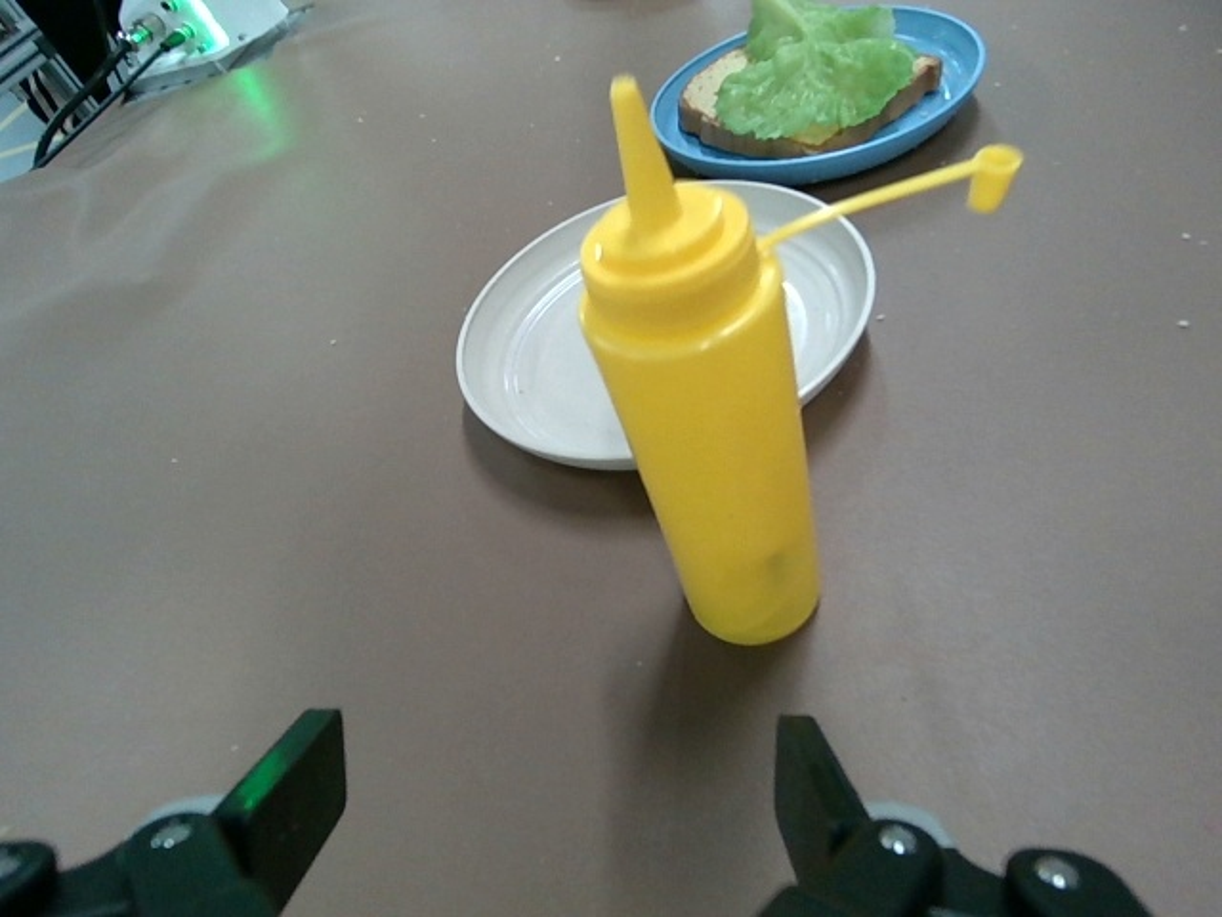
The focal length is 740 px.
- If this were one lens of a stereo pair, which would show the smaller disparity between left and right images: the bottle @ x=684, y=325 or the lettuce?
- The lettuce
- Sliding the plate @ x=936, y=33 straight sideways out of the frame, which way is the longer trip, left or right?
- Left
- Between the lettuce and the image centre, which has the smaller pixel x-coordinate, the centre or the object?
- The centre
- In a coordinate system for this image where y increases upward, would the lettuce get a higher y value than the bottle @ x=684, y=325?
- Yes
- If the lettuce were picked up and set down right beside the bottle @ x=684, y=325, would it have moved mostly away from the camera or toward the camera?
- Toward the camera
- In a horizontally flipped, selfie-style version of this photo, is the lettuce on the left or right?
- Left
